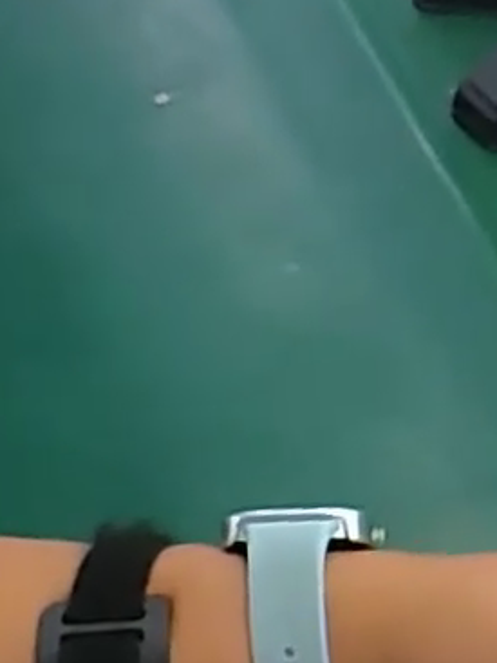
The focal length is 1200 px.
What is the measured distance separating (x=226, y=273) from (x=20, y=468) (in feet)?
0.39

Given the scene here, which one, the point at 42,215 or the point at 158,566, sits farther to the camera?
the point at 42,215

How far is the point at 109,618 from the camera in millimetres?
314

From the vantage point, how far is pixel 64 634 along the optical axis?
1.022 ft

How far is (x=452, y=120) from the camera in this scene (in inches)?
22.91

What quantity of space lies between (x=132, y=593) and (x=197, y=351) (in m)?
0.20

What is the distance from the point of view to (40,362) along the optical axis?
20.33 inches

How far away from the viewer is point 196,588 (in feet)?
1.04

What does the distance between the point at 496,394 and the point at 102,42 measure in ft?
0.88

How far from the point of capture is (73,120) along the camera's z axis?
0.58 meters

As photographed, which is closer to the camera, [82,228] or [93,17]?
[82,228]

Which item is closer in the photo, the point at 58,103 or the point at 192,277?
the point at 192,277

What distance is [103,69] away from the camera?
0.60 metres

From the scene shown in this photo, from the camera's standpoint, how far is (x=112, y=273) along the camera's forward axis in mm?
530

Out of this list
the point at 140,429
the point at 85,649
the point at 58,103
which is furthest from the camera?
the point at 58,103

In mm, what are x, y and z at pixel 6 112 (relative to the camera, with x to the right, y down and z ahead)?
(-112, -100, 585)

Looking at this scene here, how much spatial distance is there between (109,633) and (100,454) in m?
0.20

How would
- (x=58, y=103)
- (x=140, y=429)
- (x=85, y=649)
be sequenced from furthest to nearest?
(x=58, y=103) → (x=140, y=429) → (x=85, y=649)

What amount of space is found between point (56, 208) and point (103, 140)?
0.04 meters

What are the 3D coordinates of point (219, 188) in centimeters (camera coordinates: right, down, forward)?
(-1.2, -6.3, 55.0)

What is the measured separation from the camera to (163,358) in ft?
1.68

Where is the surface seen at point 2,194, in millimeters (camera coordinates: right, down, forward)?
(-109, -60, 555)

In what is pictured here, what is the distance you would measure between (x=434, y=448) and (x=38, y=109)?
0.821 ft
